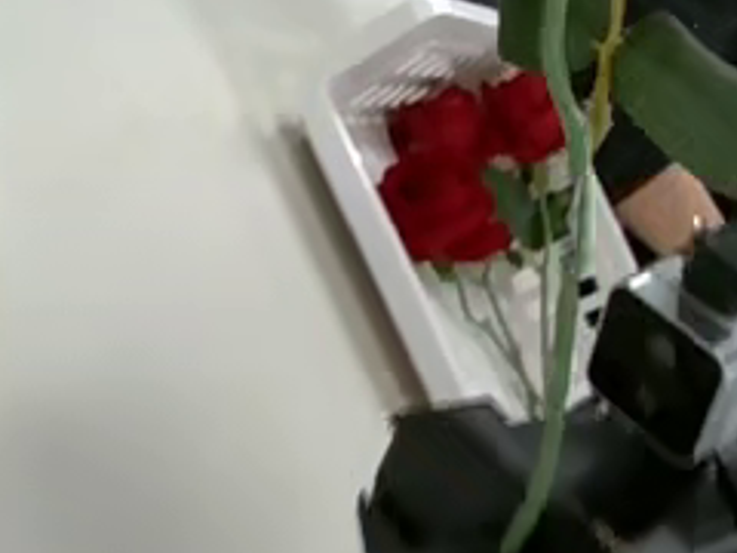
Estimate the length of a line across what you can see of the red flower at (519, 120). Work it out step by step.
True span ≈ 6.2 cm
Endpoints: (506, 80), (533, 161)
Span in the image = √((533 - 506)² + (161 - 80)²) = 85 px
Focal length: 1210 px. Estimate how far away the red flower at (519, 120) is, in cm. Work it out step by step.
Distance = focal length · true span / span in the image = 1210 · 6.2 / 85 = 88.3 cm
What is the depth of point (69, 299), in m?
0.51
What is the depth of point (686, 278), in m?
0.32
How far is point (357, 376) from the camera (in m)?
0.71
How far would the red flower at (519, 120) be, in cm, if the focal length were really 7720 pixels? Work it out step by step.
Distance = focal length · true span / span in the image = 7720 · 6.2 / 85 = 563.1 cm
